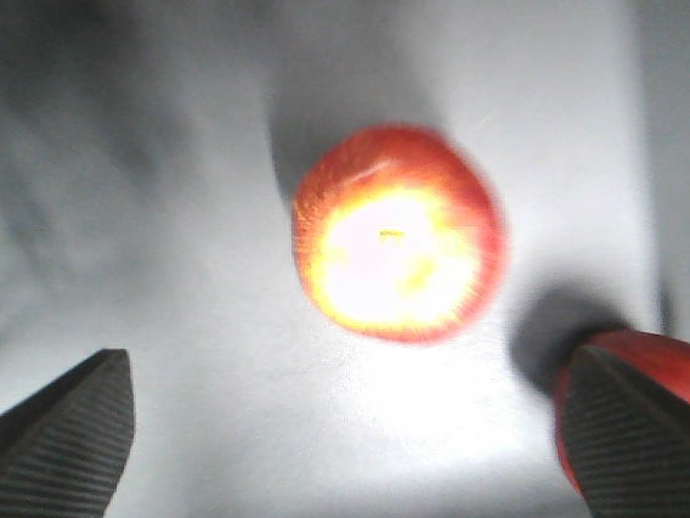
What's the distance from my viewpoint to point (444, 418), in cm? Roughly 28.1 cm.
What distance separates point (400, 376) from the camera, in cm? Roughly 27.5 cm.
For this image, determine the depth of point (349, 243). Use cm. Roughly 17.8 cm.
